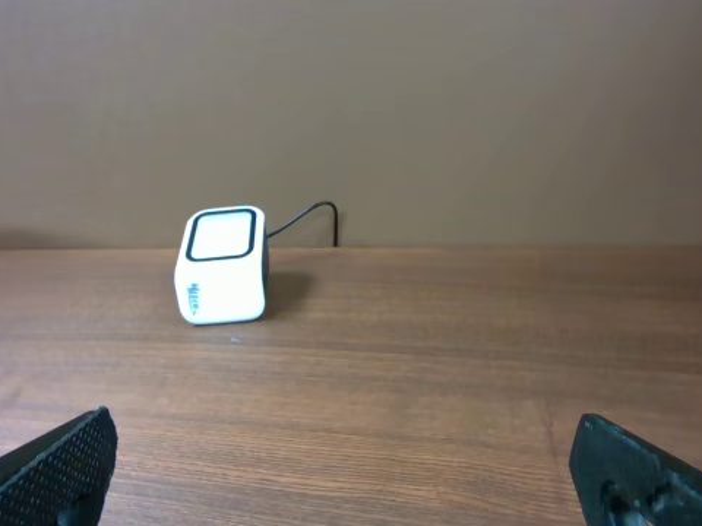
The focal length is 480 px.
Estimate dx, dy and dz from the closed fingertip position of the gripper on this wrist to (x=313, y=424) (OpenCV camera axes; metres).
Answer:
(-0.026, 0.086, 0.259)

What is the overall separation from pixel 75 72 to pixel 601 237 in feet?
2.298

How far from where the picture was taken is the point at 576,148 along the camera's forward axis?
546mm

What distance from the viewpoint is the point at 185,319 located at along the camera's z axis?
50.6cm

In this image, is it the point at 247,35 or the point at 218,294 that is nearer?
the point at 218,294

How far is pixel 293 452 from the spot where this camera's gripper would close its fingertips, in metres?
0.259

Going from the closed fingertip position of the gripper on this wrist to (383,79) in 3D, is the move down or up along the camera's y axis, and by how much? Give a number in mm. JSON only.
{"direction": "up", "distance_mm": 246}

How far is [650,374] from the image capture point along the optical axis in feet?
1.239

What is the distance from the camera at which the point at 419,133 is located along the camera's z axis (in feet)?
1.859

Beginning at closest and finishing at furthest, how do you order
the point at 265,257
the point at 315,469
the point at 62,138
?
the point at 315,469 → the point at 265,257 → the point at 62,138

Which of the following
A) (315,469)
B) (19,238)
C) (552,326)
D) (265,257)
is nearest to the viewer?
(315,469)

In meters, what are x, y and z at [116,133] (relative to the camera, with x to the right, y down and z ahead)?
(-0.316, -0.174, 0.630)

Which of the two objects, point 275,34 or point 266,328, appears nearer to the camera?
point 266,328

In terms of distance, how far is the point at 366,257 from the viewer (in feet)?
2.018

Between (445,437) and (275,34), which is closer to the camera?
(445,437)

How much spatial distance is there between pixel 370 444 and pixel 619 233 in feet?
1.436

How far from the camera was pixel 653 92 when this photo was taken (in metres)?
0.507

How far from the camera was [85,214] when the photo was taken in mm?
698

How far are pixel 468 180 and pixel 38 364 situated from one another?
506 millimetres

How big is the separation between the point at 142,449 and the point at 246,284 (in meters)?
0.184

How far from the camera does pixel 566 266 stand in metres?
0.549

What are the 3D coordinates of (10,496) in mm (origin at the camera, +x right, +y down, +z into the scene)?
(-48, 33, 65)

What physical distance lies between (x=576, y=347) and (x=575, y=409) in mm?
82

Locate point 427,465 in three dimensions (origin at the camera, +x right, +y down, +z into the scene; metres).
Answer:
(0.051, 0.134, 0.314)

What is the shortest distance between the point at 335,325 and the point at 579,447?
38.9 centimetres

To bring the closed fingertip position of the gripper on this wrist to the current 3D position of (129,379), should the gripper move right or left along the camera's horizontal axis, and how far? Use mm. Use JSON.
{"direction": "left", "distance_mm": 197}

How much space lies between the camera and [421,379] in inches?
15.44
